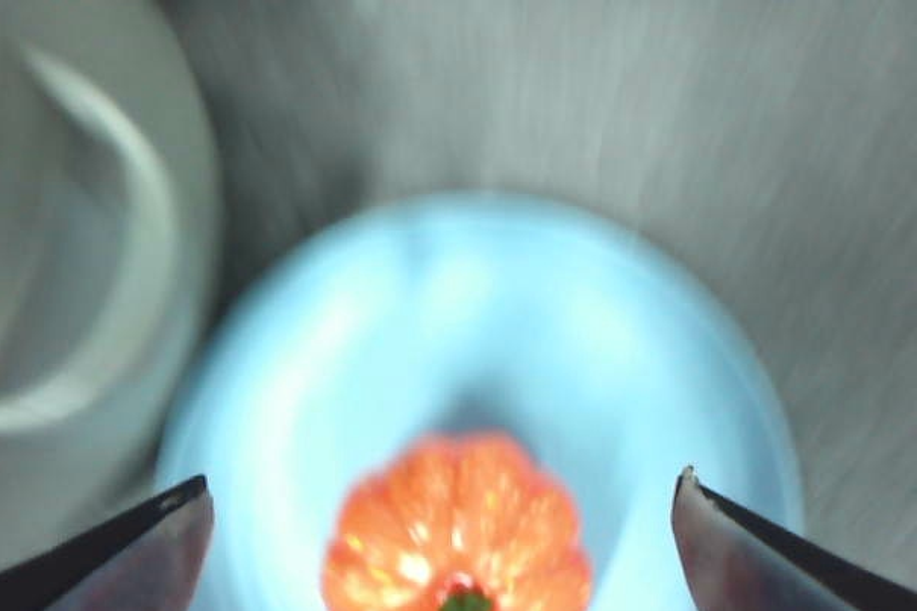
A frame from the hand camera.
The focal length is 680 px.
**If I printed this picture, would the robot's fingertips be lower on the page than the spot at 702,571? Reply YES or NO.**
NO

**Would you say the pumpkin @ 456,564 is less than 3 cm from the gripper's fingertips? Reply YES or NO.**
NO

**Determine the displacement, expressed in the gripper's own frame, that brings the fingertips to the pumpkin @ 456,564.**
0.4 cm right; 4.5 cm down; 3.7 cm forward

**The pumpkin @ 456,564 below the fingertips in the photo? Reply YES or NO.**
YES

